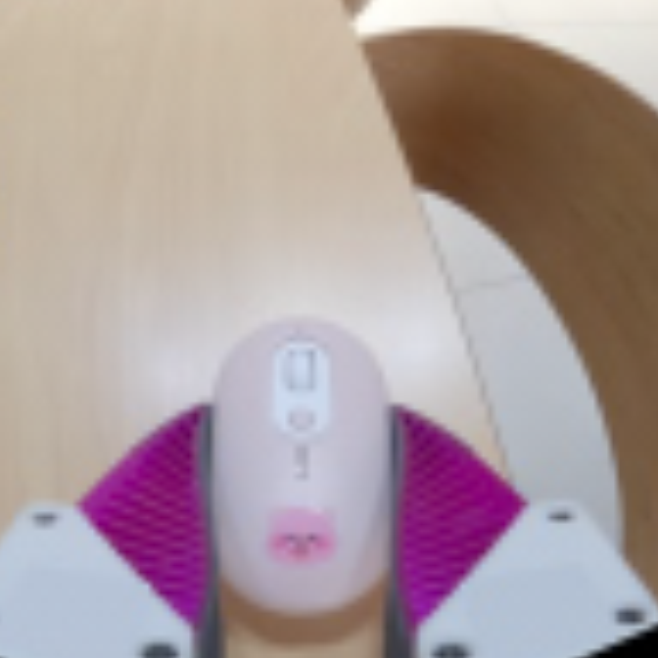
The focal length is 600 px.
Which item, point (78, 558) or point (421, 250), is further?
point (421, 250)

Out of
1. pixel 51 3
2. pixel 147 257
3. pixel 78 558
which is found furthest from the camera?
pixel 51 3

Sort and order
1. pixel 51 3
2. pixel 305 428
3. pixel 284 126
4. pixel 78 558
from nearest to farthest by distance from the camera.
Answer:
pixel 78 558, pixel 305 428, pixel 284 126, pixel 51 3

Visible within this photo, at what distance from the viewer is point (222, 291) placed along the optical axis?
0.243m

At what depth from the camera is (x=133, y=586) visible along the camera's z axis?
3.51 inches

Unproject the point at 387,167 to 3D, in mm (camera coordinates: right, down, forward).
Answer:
(28, -75, 276)

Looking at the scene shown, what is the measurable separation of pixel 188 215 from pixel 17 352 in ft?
0.321

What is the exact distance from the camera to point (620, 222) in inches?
14.06

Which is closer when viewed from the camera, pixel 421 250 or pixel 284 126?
pixel 421 250

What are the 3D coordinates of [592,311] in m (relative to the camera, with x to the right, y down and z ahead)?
(0.185, -0.004, 0.396)

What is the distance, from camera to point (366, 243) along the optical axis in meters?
0.256

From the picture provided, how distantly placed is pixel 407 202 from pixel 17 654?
0.240 m

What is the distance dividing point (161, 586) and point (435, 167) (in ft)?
1.391

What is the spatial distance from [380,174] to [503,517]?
0.196 meters

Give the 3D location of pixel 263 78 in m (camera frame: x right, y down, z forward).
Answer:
(-0.035, -0.134, 0.303)

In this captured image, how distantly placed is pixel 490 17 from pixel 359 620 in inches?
70.13

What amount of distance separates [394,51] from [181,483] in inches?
14.17

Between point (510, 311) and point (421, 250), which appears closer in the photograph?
point (421, 250)

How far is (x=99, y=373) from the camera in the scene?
224mm

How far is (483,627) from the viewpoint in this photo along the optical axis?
0.081m

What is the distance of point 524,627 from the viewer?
0.260 ft

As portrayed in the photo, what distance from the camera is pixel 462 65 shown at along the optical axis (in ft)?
1.270

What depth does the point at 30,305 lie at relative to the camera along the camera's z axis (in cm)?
23.5
